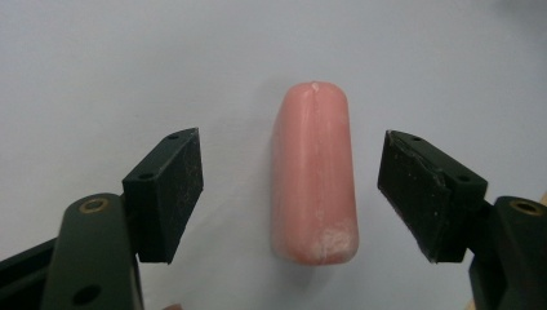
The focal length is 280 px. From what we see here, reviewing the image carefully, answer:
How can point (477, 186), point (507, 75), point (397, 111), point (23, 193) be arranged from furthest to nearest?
point (507, 75) > point (397, 111) > point (23, 193) > point (477, 186)

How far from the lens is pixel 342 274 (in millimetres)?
152

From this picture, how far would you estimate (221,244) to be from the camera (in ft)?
0.489

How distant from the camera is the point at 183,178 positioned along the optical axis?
3.58 inches

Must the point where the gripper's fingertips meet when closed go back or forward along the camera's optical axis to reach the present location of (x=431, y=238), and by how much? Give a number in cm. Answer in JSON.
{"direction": "back", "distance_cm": 3.2}

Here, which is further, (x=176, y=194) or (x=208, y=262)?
(x=208, y=262)

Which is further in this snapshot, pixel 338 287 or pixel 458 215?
pixel 338 287

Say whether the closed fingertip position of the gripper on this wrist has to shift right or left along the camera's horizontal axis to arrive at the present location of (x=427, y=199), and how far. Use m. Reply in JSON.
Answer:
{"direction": "right", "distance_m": 0.035}

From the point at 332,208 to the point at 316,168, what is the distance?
0.017 meters

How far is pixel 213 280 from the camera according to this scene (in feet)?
0.470

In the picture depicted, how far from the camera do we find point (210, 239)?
14.9 centimetres

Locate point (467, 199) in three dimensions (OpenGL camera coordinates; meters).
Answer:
(0.050, -0.011, -0.072)

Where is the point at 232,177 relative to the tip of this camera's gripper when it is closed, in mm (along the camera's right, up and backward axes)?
(-33, -11, -49)

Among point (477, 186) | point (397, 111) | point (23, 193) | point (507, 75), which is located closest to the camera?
point (477, 186)

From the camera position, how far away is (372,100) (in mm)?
187

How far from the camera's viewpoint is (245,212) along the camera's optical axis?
0.156 metres

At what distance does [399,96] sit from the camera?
19.1 centimetres

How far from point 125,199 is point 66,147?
0.111 metres

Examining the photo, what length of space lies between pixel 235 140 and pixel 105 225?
10.7 cm

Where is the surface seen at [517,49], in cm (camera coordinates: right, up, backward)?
(19.1, 8.2, -21.7)

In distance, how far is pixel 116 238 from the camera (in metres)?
0.061

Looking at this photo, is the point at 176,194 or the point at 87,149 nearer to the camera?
the point at 176,194

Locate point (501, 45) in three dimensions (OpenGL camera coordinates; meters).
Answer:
(0.177, 0.085, -0.216)

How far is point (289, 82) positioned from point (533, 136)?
0.575 feet

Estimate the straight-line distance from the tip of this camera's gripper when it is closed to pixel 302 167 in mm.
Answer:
4

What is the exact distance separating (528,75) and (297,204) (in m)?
0.224

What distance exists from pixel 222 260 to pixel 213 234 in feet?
0.046
